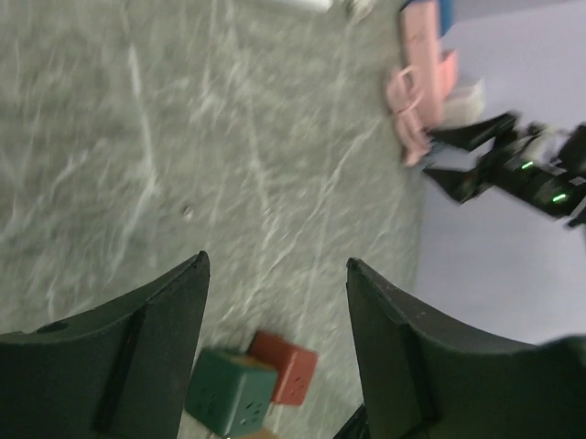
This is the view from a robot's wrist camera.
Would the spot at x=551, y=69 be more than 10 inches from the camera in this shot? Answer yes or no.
yes
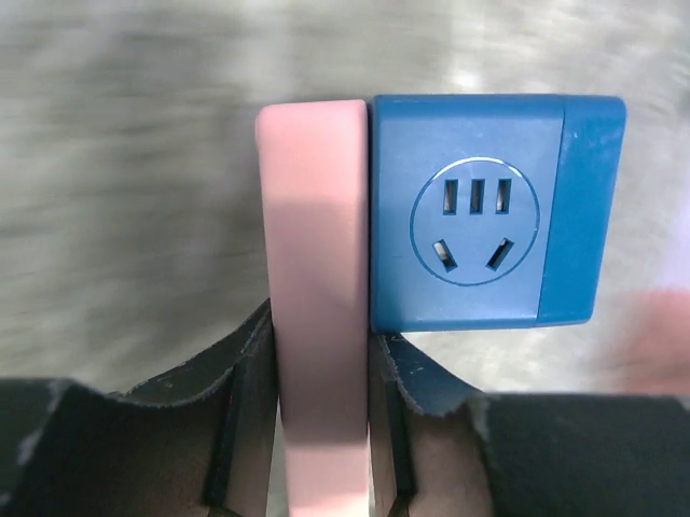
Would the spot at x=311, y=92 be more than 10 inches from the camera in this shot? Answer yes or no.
no
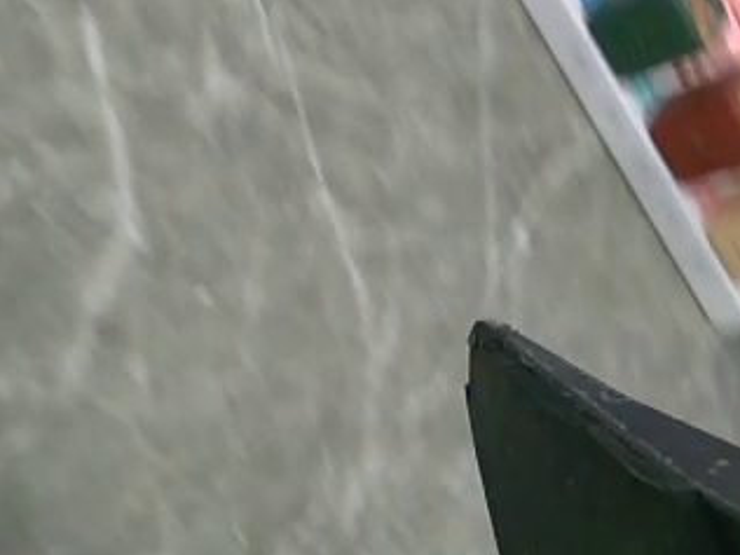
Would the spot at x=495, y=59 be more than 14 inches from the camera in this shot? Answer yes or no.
yes
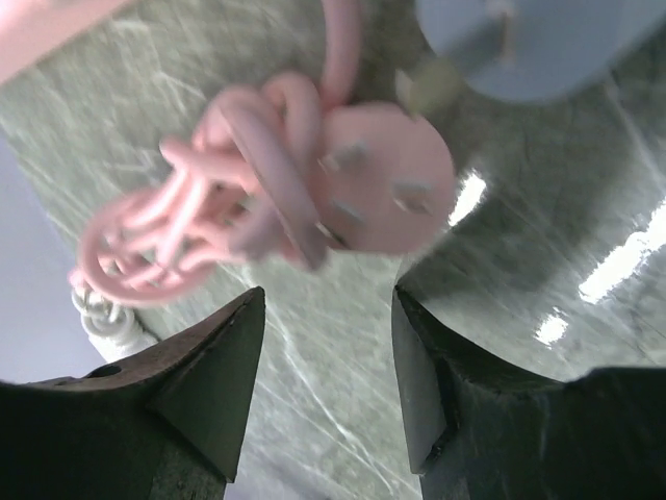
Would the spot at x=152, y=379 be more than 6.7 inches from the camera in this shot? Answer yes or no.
no
